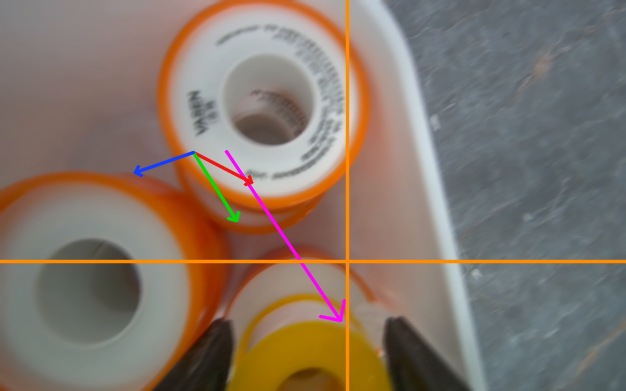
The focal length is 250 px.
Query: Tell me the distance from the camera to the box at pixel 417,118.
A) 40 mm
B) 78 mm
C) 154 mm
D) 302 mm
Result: B)
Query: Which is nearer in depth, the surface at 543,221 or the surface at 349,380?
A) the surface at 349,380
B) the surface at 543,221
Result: A)
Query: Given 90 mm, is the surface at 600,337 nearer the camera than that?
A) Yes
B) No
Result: B)
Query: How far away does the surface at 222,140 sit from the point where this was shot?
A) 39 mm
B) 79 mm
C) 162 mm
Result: B)
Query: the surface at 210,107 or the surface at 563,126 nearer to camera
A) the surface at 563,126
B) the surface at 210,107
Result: B)
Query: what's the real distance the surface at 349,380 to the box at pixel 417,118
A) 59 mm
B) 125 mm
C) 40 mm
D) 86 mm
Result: D)
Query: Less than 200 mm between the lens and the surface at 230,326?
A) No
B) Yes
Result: B)
